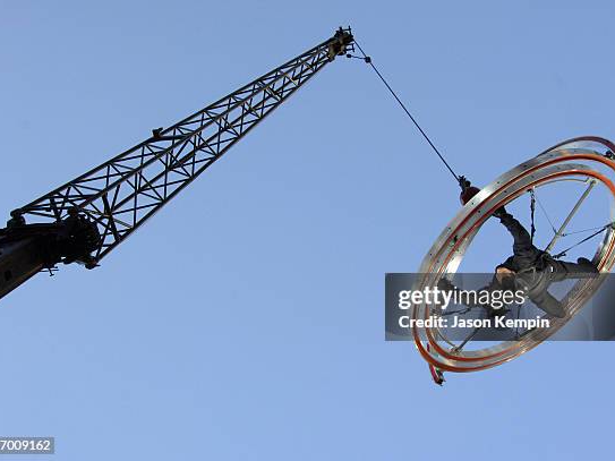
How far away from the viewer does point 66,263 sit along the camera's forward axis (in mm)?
23689

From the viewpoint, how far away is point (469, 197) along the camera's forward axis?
23.1 metres

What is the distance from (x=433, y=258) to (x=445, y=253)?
37 centimetres

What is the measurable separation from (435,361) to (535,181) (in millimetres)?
6453

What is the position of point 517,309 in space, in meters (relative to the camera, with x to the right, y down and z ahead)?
(6.69, 2.53, 25.20)

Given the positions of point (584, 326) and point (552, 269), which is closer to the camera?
point (552, 269)

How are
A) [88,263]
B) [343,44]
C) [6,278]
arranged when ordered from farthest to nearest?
[343,44], [88,263], [6,278]

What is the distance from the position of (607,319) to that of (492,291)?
7.52 m

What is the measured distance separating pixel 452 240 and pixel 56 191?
41.3 feet

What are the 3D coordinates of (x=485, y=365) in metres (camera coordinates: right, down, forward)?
(5.77, 4.38, 25.66)

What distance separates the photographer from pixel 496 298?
23054 millimetres

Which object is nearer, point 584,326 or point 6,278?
point 6,278

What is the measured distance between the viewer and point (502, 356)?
25959mm

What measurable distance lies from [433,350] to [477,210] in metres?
5.32

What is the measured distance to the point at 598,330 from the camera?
2816cm

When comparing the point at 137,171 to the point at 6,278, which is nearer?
the point at 6,278

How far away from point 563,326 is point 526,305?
2.29 metres

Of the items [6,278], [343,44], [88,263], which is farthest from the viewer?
[343,44]

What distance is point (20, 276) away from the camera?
21512 millimetres

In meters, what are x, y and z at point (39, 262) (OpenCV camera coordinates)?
(-7.57, 0.90, 22.54)

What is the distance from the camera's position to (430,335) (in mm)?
23418

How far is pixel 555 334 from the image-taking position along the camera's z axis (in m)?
26.7

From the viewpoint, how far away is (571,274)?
79.8 feet
